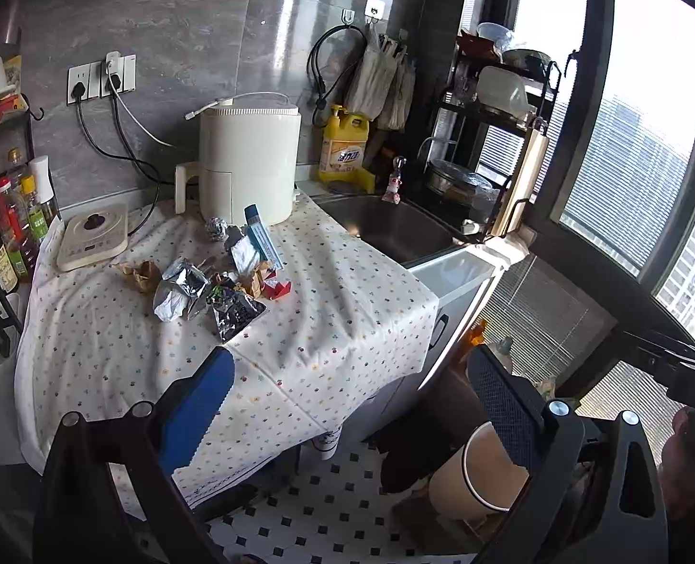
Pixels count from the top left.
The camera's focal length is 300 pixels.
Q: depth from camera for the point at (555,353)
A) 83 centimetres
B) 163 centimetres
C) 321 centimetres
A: A)
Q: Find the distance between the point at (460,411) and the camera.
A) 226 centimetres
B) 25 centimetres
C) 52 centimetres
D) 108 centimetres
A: D)
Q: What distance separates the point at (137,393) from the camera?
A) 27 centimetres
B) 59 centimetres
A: A)
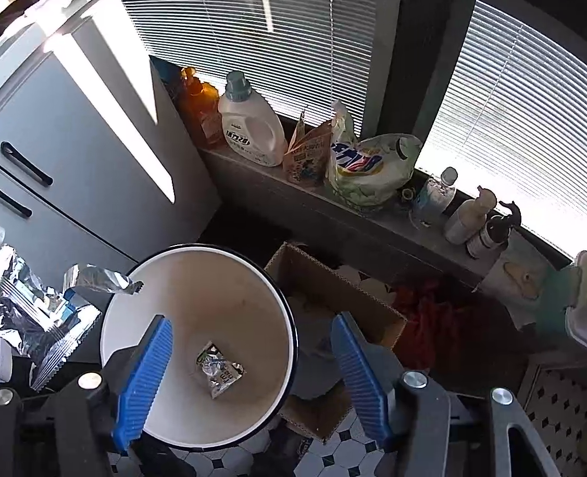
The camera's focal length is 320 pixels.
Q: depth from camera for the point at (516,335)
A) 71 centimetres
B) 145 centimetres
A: A)
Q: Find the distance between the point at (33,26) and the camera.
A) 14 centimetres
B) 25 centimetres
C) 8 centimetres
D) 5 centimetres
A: B)
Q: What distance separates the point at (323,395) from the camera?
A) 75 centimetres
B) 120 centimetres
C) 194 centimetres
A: A)
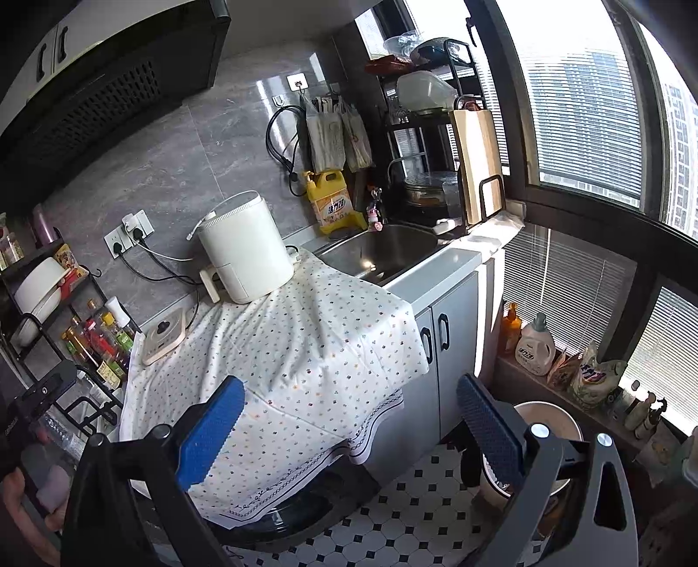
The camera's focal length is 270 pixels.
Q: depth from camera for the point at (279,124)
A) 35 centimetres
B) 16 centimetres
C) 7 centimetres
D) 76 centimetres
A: D)
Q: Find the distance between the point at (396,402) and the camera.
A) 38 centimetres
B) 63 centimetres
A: B)
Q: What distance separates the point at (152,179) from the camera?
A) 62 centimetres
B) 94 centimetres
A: A)
